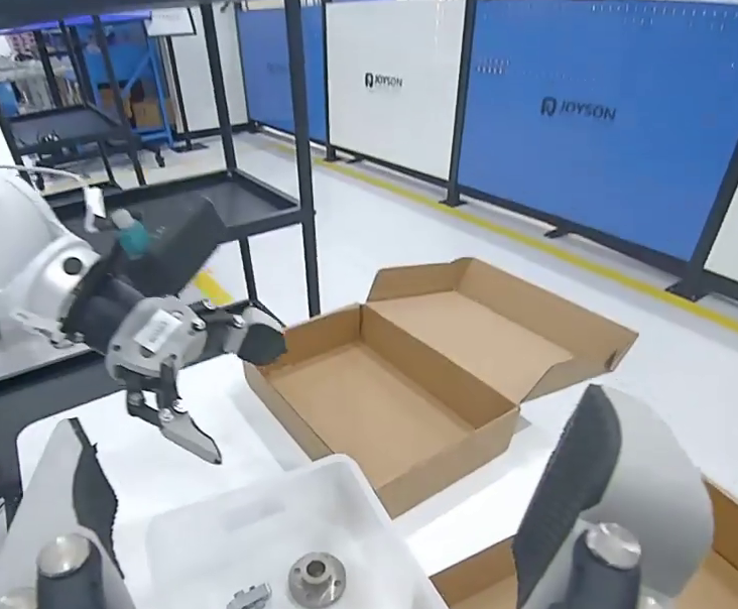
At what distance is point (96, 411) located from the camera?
0.612m

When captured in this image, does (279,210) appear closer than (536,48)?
Yes

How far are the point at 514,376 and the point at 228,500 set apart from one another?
376 mm

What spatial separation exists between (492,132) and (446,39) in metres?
0.536

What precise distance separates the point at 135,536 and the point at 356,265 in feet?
5.658

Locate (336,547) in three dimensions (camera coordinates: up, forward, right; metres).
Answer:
(-0.242, 0.450, -0.034)

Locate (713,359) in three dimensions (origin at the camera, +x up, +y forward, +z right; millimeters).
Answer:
(-187, 1592, 1126)

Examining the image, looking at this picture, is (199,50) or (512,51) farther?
(199,50)

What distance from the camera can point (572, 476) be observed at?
0.291ft

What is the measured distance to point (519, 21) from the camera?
2.233m

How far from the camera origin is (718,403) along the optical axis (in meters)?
1.409

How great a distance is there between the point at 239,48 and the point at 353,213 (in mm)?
2115

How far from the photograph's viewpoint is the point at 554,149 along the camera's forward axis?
2253 mm

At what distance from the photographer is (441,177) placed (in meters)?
2.817

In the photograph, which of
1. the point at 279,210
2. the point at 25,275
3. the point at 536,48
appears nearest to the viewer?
the point at 25,275

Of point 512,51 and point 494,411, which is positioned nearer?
point 494,411

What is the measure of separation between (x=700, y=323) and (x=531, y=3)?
1486 mm

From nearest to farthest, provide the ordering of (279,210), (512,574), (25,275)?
(25,275) < (512,574) < (279,210)

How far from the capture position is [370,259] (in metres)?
2.197

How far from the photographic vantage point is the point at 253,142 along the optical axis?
3839mm

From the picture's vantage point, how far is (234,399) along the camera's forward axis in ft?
2.062

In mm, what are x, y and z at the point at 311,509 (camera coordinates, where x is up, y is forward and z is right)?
(-208, 462, -60)

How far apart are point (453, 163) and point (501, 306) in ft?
6.826
